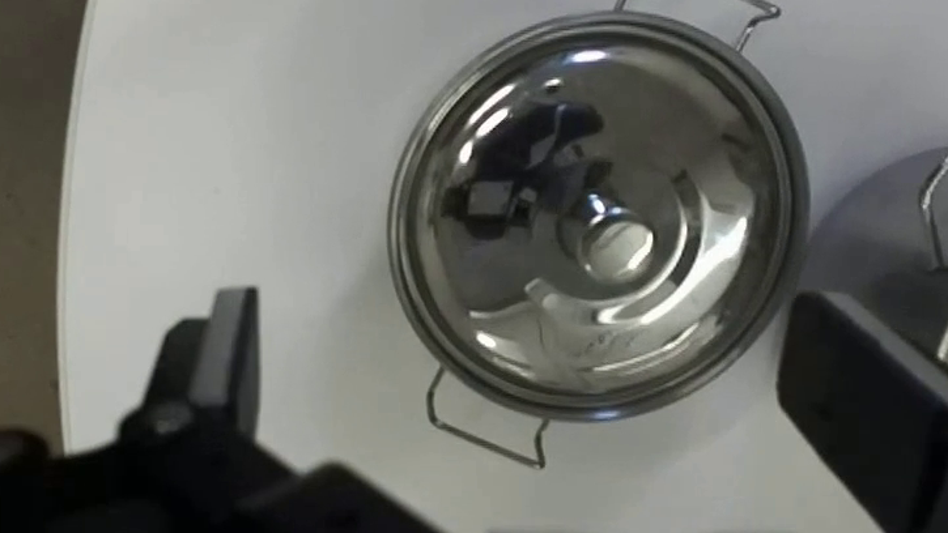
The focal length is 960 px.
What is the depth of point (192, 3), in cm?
26.4
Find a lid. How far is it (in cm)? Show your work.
Pixel: (492, 280)
Edge pixels: (389, 217), (807, 217)
Apparent span = 807 - 389 = 418 px
Real span: about 9.5 cm
Depth = focal length * real span / apparent span = 960 * 9.5 / 418 = 21.8 cm
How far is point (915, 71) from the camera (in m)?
0.260
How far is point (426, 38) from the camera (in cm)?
26.4
